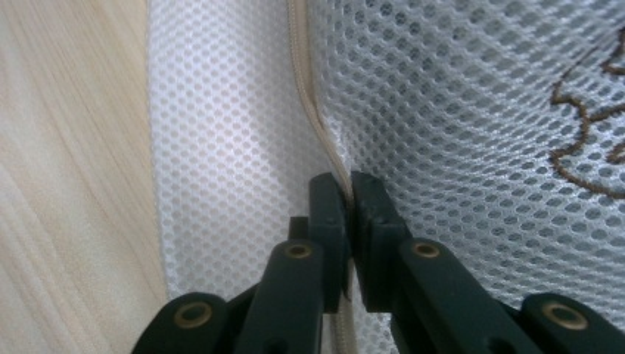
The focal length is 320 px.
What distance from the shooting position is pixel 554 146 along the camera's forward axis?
0.084 metres

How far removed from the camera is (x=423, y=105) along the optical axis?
0.086m

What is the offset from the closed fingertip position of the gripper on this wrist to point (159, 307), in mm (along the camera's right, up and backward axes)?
(-67, -44, -11)

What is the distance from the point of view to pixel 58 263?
0.391ft

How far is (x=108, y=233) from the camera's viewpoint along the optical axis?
122 mm

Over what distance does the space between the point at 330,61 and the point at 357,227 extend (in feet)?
0.155

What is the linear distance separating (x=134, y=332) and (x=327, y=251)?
0.094 metres

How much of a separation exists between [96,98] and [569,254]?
0.557 feet

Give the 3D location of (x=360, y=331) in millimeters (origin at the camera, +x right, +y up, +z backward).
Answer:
(15, -48, -99)

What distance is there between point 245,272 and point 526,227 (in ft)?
0.282

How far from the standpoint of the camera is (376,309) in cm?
7.8

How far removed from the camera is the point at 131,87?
0.127m

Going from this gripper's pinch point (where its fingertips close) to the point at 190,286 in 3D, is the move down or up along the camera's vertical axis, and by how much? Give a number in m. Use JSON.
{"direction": "down", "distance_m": 0.029}

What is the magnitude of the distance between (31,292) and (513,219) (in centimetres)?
16.6

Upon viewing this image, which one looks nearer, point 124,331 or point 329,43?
point 329,43

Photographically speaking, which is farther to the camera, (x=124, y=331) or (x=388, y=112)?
(x=124, y=331)

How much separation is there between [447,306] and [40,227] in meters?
0.141

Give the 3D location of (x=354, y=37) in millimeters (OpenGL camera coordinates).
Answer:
(11, 37, -86)

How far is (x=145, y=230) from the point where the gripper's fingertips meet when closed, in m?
0.076

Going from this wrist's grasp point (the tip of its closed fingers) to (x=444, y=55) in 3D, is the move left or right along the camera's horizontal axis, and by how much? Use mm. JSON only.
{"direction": "right", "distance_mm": 24}

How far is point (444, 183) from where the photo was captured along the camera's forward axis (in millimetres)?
91

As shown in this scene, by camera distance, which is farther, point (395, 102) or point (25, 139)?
point (25, 139)

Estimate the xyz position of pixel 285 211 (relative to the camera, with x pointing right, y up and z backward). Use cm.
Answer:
(-0.9, -1.2, -10.8)

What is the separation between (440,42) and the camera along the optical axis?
0.258ft

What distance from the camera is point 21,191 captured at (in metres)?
0.119
